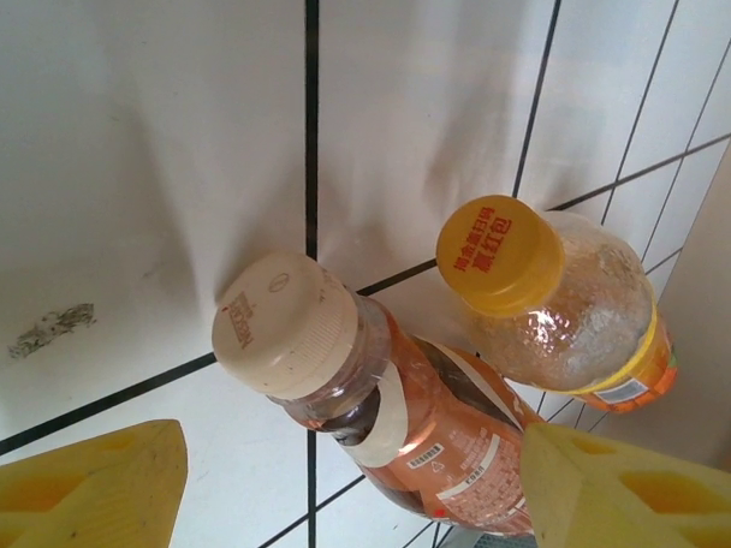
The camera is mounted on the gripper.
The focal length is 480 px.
[request] Which direction, left or right, would a camera pan that heads toward the orange-capped bottle seen at <563, 303>?
[reply] right
[request] If a gradient fades the image to black at its top edge, which of the beige-capped bottle seen at <370, 399> or the orange-capped bottle seen at <563, 303> would be dimmed more?
[reply] the orange-capped bottle
[request] If you read the image row by row starting at the top edge, which of the beige-capped bottle seen at <370, 399> or the orange-capped bottle seen at <563, 303> comes up first?
[reply] the orange-capped bottle
[request] If you tore the picture into two strips with a vertical tear separating the beige-capped bottle seen at <370, 399> from the orange-capped bottle seen at <563, 303>, which strip would the beige-capped bottle seen at <370, 399> be on, the right or left strip?
[reply] left
